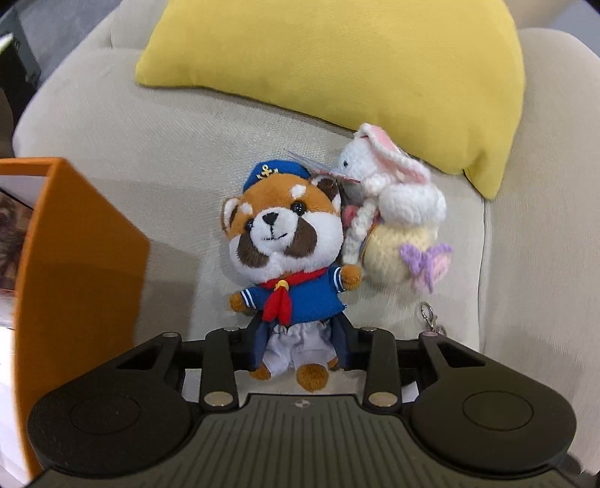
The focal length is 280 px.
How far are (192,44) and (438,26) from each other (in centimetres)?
22.4

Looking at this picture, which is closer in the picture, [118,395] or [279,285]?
[118,395]

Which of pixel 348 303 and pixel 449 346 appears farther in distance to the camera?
pixel 348 303

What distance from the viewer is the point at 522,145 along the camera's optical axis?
0.283 meters

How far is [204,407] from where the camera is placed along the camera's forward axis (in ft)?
0.191

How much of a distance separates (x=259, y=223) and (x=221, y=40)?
175 millimetres

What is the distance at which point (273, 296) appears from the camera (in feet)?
0.423

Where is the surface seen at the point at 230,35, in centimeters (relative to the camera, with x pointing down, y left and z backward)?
(-18.0, 5.9, -18.0)

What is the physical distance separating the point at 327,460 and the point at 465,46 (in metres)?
0.322

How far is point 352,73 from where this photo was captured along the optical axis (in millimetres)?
202

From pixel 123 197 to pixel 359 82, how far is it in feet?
0.679

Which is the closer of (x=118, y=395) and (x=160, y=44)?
(x=118, y=395)

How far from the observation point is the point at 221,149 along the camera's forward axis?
7.81 inches

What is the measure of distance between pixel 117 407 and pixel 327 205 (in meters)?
0.127

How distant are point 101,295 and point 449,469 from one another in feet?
0.470

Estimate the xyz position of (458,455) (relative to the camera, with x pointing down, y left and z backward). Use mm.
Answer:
(39, -31, -39)

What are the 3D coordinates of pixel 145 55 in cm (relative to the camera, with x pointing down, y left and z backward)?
(-17.9, 14.2, -18.1)

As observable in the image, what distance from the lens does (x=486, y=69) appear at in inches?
7.87

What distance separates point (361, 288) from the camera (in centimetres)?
19.6

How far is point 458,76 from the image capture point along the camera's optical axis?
0.202m

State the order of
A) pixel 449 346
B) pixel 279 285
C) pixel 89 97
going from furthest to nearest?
pixel 89 97 → pixel 279 285 → pixel 449 346

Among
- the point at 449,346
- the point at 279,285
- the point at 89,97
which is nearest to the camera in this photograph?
the point at 449,346

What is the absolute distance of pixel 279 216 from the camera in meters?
0.136
